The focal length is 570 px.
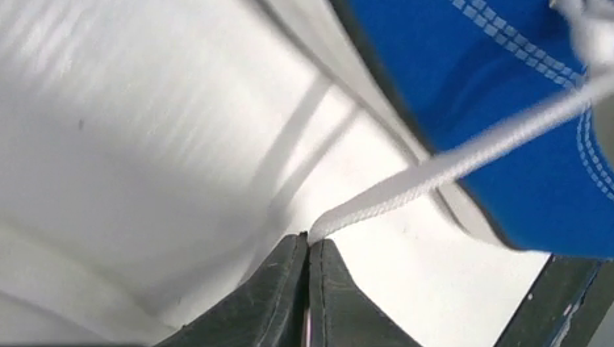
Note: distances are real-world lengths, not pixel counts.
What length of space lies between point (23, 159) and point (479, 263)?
0.193 m

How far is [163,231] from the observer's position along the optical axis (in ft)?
0.448

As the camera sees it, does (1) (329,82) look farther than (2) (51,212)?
Yes

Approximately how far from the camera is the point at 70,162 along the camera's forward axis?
11.7 cm

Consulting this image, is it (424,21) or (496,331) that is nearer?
(424,21)

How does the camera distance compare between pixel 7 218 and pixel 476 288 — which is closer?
pixel 7 218

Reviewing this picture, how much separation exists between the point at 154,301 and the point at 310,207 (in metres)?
0.051

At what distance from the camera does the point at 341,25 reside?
0.381 feet

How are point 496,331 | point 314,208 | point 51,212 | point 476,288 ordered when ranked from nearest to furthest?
point 51,212 → point 314,208 → point 476,288 → point 496,331

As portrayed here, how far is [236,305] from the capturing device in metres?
0.095

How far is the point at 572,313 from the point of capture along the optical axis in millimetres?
344

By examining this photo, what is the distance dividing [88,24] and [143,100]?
0.062 feet

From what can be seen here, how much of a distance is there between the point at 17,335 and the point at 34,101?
0.051 m

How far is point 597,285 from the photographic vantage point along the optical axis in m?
0.362

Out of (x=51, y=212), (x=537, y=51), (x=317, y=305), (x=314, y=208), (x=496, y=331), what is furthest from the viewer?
(x=496, y=331)

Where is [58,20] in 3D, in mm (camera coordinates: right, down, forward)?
(-45, -28, 106)

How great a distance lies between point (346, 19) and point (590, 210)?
115 millimetres

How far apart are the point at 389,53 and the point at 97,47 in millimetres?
60

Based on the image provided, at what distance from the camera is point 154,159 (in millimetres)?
128

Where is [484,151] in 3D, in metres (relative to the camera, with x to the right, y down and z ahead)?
(0.047, -0.006, 0.148)

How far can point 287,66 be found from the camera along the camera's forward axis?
0.143 meters

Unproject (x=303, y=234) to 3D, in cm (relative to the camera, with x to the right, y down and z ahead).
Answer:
(-0.1, 1.6, 15.3)

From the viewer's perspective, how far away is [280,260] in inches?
4.74
